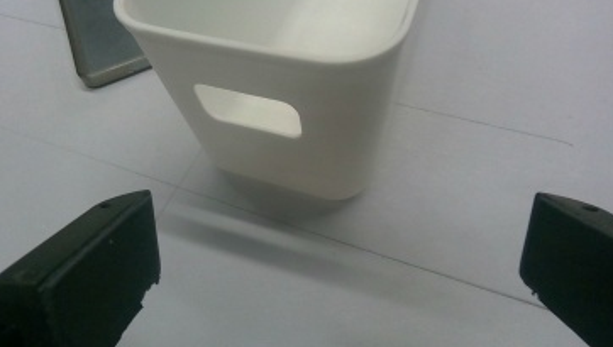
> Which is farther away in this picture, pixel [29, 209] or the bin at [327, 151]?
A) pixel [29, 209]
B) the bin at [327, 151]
A)
